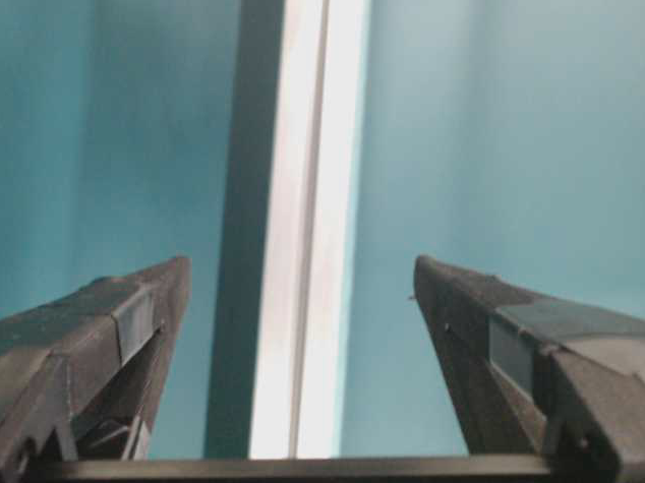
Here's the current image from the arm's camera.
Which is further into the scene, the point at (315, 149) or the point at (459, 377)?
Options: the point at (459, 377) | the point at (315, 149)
the point at (315, 149)
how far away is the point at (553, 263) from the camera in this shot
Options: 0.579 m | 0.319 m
0.319 m
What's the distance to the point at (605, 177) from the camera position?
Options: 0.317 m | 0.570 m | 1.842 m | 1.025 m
0.317 m
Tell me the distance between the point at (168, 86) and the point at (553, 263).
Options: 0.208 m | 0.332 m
0.208 m
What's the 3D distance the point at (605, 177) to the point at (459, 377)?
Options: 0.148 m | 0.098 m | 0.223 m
0.223 m
